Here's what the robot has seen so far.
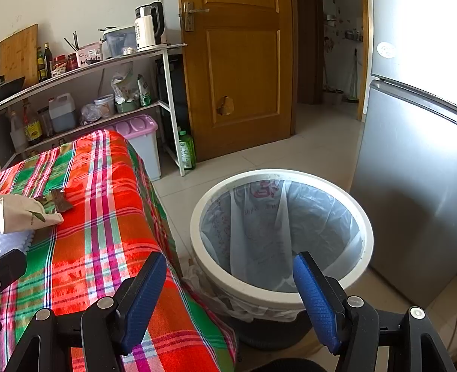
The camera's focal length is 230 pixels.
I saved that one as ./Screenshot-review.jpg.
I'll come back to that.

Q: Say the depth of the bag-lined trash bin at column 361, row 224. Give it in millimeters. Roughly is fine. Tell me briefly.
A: Somewhere near 271 mm.
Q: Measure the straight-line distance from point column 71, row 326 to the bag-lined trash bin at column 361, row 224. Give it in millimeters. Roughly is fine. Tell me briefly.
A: Around 318 mm.
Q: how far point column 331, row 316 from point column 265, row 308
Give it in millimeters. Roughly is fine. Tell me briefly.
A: About 149 mm.
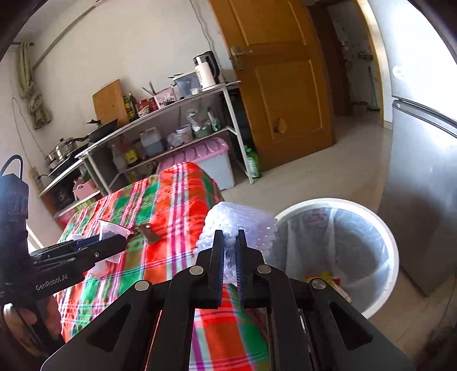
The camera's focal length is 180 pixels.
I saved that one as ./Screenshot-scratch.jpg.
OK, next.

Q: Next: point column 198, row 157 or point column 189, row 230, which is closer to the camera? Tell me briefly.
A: It's point column 189, row 230.
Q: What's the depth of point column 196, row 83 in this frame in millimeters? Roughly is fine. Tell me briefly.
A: Its depth is about 1032 mm.
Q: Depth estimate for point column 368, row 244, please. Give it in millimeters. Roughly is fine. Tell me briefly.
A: Roughly 241 mm from the viewpoint.
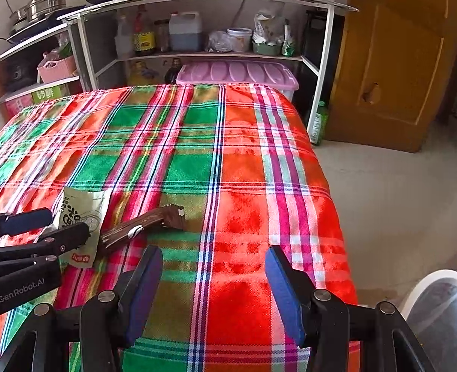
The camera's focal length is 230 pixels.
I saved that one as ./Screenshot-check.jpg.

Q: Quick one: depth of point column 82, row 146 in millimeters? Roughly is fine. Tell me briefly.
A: It's 249 mm away.
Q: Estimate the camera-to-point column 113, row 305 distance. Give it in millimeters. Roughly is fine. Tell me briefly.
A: Its depth is about 66 mm.
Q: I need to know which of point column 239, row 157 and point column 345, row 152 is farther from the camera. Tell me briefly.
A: The more distant is point column 345, row 152.
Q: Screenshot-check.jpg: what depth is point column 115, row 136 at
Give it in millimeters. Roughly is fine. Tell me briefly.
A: Around 267 mm.
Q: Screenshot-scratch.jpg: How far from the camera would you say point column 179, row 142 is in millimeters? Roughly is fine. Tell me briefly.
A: It's 1264 mm away.
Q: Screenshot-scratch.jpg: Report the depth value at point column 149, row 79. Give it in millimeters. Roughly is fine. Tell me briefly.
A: That's 1110 mm.
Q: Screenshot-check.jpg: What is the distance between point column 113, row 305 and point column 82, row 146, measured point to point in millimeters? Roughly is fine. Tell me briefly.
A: Around 252 mm.
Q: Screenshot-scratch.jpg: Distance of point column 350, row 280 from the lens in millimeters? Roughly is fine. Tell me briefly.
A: The depth is 282 mm.
